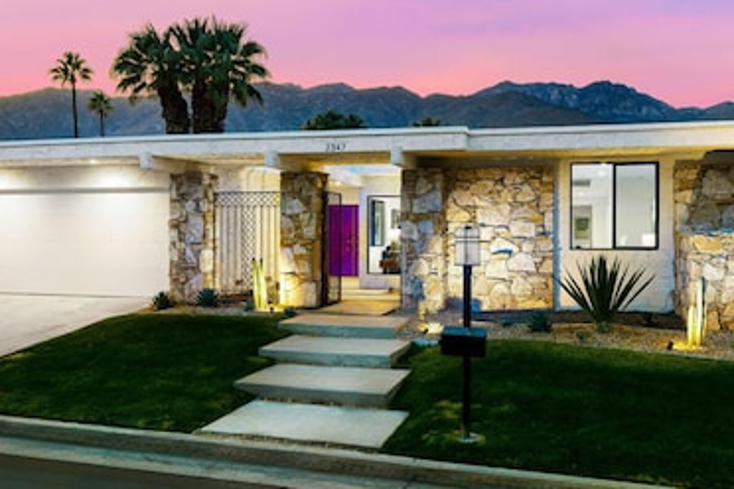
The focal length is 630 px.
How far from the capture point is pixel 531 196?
41.3 feet

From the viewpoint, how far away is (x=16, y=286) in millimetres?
17135

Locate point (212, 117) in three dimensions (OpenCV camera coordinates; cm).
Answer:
(-710, -598, 3101)

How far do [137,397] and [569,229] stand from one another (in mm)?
8337

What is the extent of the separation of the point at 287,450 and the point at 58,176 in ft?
41.4

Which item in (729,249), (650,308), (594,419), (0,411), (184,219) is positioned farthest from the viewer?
(184,219)

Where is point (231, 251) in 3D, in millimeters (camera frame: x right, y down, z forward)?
(-3246, 174, 16256)

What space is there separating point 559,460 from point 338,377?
372 cm

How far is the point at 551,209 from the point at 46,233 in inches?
484

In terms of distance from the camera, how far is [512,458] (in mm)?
5928

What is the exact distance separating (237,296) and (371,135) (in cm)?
577

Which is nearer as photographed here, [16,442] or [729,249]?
[16,442]

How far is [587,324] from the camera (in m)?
11.6

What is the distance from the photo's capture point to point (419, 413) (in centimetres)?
741

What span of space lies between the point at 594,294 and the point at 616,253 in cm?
211

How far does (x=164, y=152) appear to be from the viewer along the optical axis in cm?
1392

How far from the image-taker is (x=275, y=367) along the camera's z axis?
31.2 ft

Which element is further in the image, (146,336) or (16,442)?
(146,336)

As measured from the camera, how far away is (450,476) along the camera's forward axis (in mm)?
5809

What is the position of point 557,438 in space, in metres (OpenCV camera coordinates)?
(1.96, 1.99, 6.28)

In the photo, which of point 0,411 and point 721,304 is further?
point 721,304

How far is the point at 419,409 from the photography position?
7.54 m

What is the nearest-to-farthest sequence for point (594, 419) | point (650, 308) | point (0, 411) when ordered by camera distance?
point (594, 419) → point (0, 411) → point (650, 308)
